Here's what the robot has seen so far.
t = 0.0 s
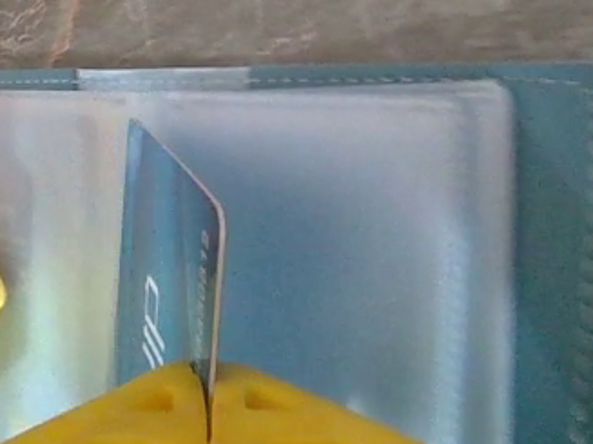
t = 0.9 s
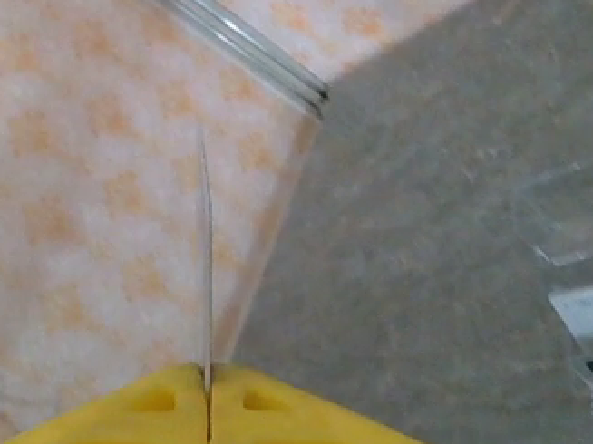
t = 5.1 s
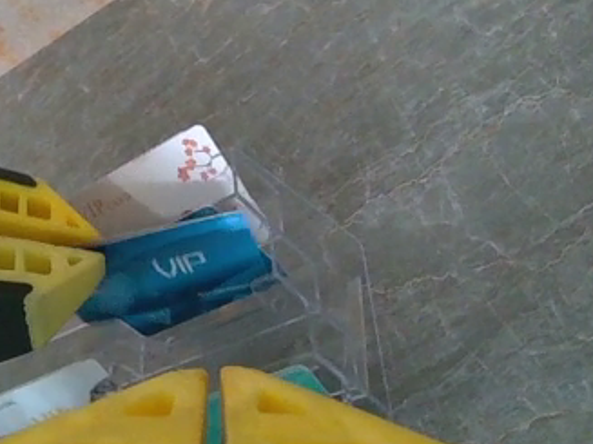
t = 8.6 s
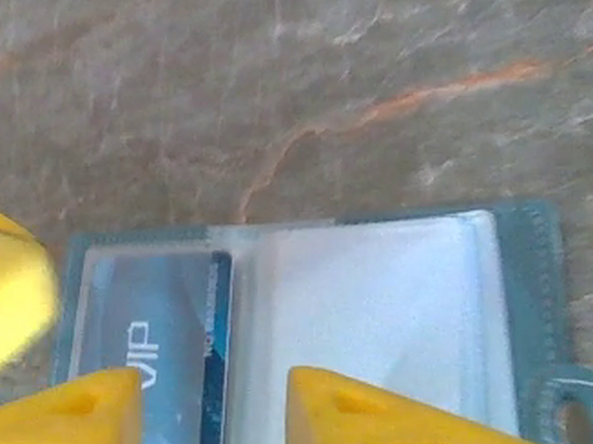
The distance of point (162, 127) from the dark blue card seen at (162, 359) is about 0.08m.
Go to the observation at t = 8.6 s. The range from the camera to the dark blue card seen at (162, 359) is 0.22m.
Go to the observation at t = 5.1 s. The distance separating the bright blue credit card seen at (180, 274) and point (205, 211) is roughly 0.03m.
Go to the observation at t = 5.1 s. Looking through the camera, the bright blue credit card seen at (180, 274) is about 0.29m away.
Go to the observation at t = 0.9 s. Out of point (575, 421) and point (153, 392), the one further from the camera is point (575, 421).
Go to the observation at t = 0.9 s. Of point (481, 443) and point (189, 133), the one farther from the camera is point (189, 133).
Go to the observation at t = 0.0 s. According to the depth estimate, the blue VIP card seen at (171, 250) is 0.12m from the camera.
